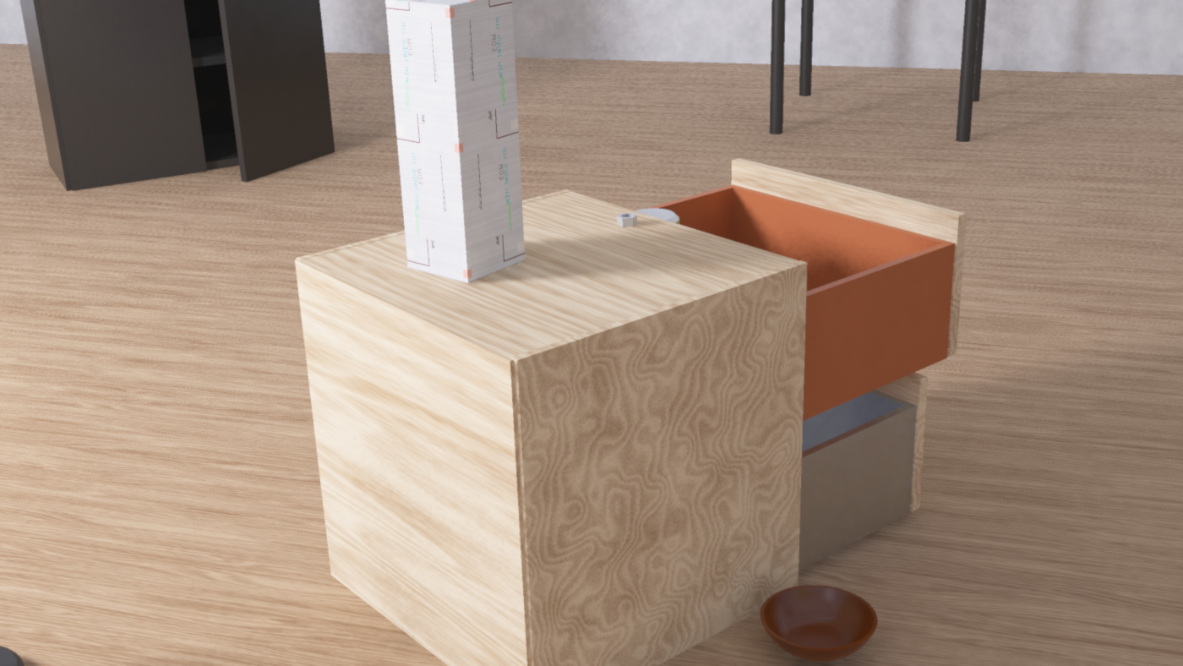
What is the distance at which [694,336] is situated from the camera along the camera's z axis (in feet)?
3.568

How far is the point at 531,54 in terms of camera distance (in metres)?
3.791

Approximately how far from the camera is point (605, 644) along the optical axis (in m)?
1.117

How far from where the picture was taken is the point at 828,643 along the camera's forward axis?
1182 mm

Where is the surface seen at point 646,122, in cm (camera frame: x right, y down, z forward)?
(12.1, -45.9, 302.6)

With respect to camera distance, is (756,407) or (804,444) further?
(804,444)

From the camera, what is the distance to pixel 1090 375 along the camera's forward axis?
169.6cm

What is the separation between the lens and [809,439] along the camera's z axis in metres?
1.454

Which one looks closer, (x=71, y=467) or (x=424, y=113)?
(x=424, y=113)

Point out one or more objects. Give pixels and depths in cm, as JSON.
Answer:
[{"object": "nut", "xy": [627, 220], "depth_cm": 125.9}]

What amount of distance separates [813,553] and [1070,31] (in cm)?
246.3

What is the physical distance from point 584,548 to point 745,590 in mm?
212

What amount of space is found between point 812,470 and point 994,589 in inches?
7.81

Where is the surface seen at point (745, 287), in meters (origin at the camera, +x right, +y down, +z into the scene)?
(0.124, -0.036, 1.111)

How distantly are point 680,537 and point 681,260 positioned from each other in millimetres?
232

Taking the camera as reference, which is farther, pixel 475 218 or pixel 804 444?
pixel 804 444

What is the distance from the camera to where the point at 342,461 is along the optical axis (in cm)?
123.3

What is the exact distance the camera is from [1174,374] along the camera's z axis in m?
1.690
